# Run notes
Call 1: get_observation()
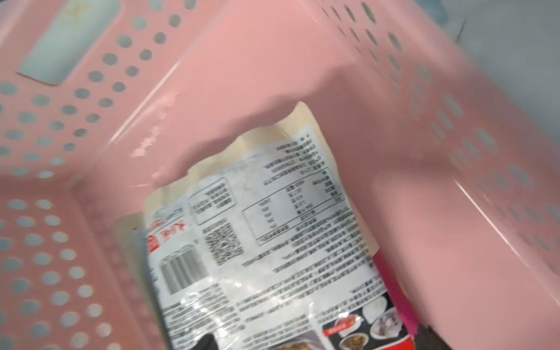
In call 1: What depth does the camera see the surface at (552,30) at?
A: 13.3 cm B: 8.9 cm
A
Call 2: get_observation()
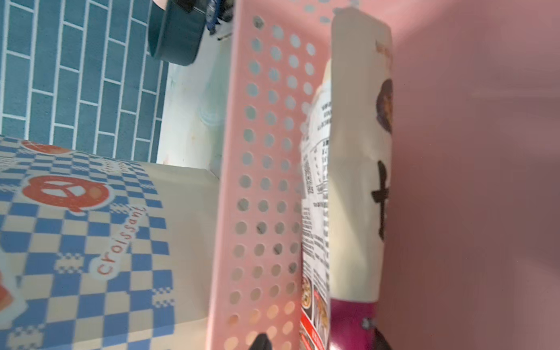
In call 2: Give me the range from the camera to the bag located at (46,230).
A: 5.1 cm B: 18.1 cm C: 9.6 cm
B
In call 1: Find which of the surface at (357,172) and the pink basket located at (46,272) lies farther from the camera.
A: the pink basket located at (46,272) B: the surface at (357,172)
A
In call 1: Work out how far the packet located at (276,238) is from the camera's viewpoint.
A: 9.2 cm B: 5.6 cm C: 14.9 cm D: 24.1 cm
C
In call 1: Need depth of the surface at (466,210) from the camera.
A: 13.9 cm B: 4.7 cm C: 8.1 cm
A
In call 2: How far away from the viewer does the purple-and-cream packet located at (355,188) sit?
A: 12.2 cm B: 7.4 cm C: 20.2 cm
B
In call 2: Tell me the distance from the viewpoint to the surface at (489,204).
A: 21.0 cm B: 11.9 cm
B
